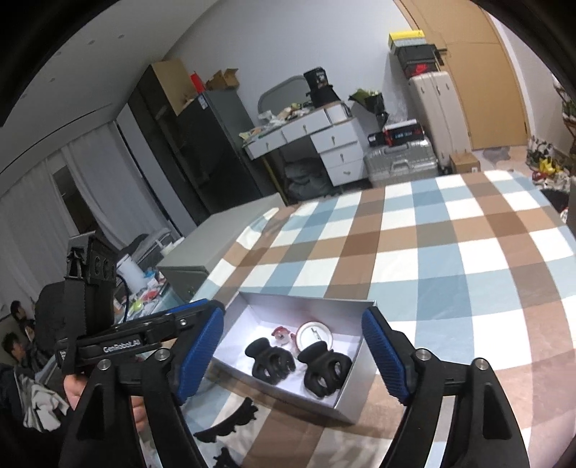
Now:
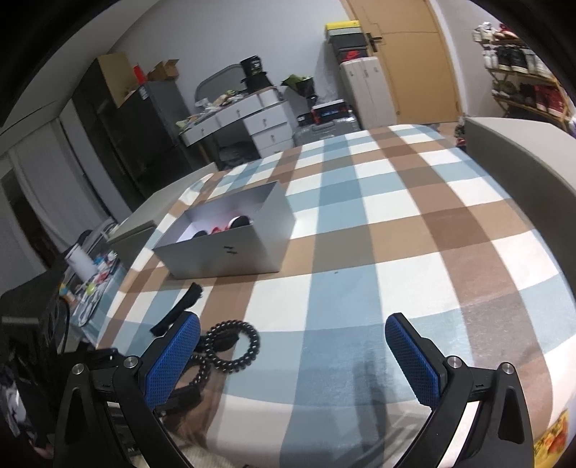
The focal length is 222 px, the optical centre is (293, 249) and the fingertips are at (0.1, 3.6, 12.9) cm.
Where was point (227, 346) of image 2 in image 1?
out of view
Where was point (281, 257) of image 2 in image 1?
[361, 404]
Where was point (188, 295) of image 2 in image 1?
[240, 410]
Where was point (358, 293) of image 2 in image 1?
out of view
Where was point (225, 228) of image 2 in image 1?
[292, 335]
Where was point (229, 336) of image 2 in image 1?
out of view
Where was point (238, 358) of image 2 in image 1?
out of view
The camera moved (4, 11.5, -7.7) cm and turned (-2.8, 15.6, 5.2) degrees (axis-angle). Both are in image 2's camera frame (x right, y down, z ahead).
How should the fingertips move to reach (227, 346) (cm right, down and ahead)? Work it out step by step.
Same point in image 1: out of view, so can't triangulate
Estimated depth ≈ 18.1 cm
Right of the camera ≈ -6.0 cm
Down from the camera ≈ 8.7 cm
Offset = (right, down, depth) - fingertips = (-6.0, 8.7, 18.1) - (0.1, 3.6, 12.9) = (-6.1, 5.1, 5.2) cm
Would closing now pinch that exact spot? no
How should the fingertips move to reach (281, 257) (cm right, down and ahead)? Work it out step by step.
Same point in image 1: (361, 404)
Lens distortion: too large to triangulate
Estimated depth ≈ 24.5 cm
Right of the camera = (x - centre x) * depth / focal length = (281 - 293) * 24.5 / 222 = -1.3 cm
Down from the camera = (y - centre y) * depth / focal length = (257 - 249) * 24.5 / 222 = 0.9 cm
Offset = (right, down, depth) - fingertips = (-1.3, 0.9, 24.5) - (0.1, 3.6, 12.9) = (-1.4, -2.7, 11.6) cm
Would closing now pinch that exact spot? no
